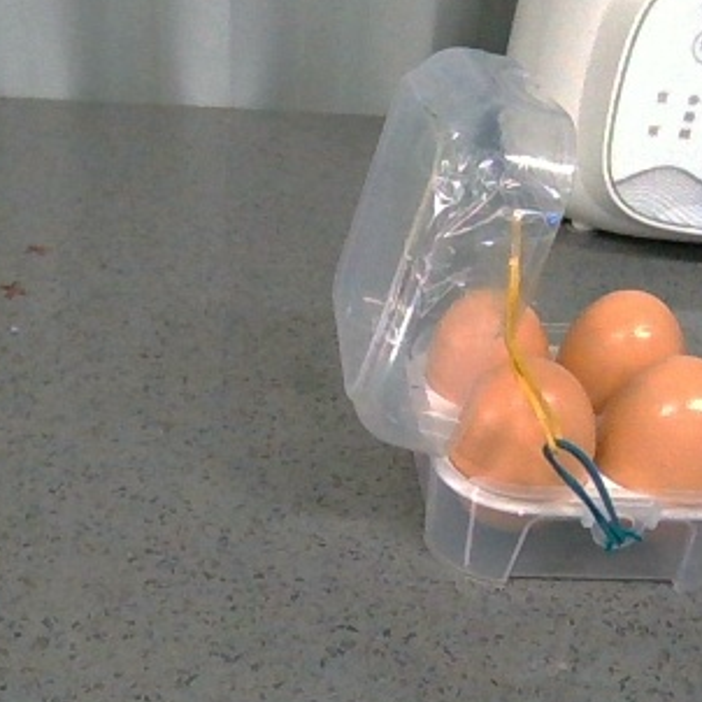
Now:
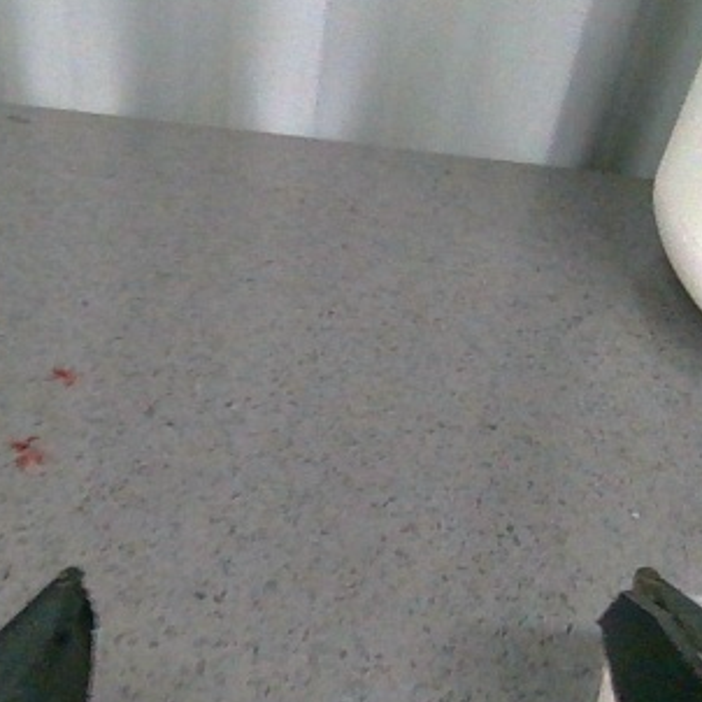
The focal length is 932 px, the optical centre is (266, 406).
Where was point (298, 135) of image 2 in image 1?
[220, 107]
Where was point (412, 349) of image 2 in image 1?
[304, 227]
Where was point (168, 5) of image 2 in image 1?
[104, 1]
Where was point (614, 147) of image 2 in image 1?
hidden
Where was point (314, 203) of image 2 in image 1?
[232, 148]
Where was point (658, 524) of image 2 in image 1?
hidden
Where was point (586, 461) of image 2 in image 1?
hidden
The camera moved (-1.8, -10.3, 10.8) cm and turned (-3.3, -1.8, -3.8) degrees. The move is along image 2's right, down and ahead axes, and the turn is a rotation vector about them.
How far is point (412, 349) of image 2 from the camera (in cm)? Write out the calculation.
In image 1: (304, 227)
Lens distortion: small
With the camera's turn undone = (304, 227) rotated by (3.3, 1.8, 3.8) degrees = (348, 174)
Shift in y = 174 − 349 = -175 px
Pixels from centre = 174 − 406 = -232 px
Depth = (focal length × move down − pixels from centre × move ahead) / shift = (932 × (-10.3) − (-232) × 10.8) / (-175) = (-9599.6 − (-2505.6)) / (-175) = -7094 / (-175) = 40.5 cm
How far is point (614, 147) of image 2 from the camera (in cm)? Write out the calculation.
In image 1: hidden, so can't triangulate
Depth ≈ 58.1 cm
